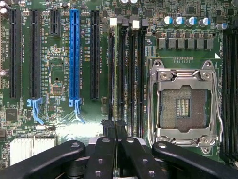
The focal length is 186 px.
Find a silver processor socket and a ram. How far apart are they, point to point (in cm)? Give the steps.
Silver processor socket: at (185, 103), depth ≈ 19.8 cm
Ram: at (116, 75), depth ≈ 19.2 cm
Difference in the image plane ≈ 8.1 cm
Depth difference = 19.8 − 19.2 = 0.6 cm
Total distance = √(difference in the image plane² + depth difference²) = √(8.1² + 0.6²) = 8.1 cm
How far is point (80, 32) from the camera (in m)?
0.194
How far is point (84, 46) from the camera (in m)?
0.195
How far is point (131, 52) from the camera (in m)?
0.195
